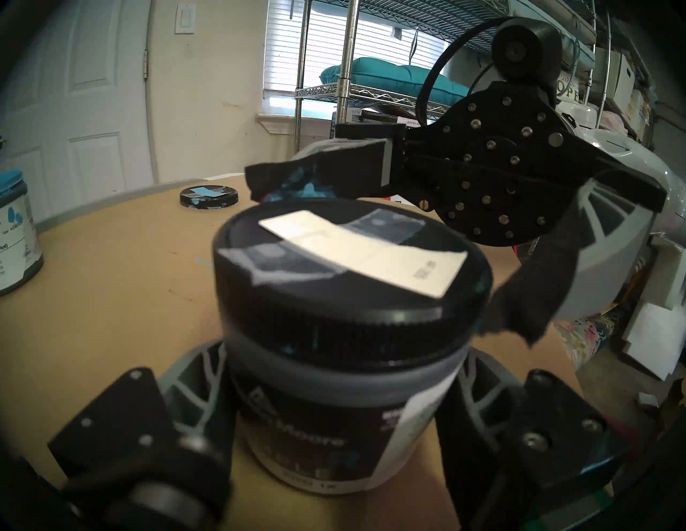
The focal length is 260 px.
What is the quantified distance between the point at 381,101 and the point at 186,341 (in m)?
0.706

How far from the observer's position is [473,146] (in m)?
0.135

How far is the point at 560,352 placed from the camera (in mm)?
153

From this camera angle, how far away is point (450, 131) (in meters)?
0.140

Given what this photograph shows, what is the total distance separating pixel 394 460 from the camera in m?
0.074

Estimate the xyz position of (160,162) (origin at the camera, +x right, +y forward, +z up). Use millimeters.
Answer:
(-680, 889, 383)

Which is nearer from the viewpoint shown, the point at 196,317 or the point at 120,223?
the point at 196,317

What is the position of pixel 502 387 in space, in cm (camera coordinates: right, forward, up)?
(4.5, 6.7, -3.5)

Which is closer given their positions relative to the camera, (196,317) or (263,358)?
(263,358)

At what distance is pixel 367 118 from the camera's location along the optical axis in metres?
0.671

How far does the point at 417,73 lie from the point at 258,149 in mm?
638

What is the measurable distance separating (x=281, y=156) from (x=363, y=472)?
1130 mm

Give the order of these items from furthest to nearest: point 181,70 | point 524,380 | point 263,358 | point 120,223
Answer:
point 181,70, point 120,223, point 524,380, point 263,358

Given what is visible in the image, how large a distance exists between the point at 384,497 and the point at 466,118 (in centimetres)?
17.7

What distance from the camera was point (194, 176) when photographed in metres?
0.957

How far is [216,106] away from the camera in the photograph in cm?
86.9

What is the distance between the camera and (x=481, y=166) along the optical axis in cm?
13.3

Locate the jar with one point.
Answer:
[326, 426]
